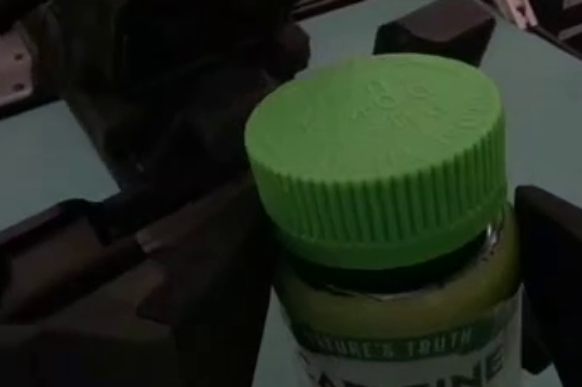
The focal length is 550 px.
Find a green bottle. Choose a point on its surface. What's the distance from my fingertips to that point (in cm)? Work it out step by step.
Where the fingertips would meet: at (396, 214), depth ≈ 11.0 cm
Green bottle: at (377, 146), depth ≈ 7.8 cm
Forward = object depth - fingertip depth = 7.8 - 11.0 = -3.2 cm
Right of the fingertips ≈ -0.6 cm
Down from the fingertips ≈ -1.5 cm
Distance = sqrt(forward^2 + right^2 + down^2) = sqrt((-3.2)^2 + (-0.6)^2 + (-1.5)^2) = 3.6 cm
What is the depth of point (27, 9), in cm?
13.8
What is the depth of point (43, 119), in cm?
42.8
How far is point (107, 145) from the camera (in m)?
0.14
